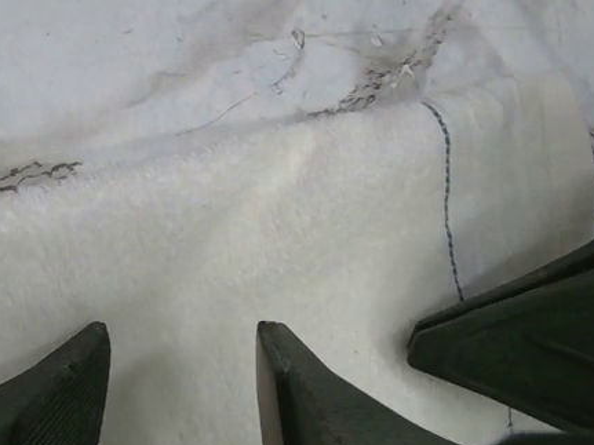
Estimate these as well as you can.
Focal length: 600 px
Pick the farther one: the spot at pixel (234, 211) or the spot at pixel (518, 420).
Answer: The spot at pixel (518, 420)
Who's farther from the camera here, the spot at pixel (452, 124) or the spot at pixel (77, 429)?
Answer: The spot at pixel (452, 124)
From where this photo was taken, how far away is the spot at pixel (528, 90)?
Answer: 26.8 centimetres
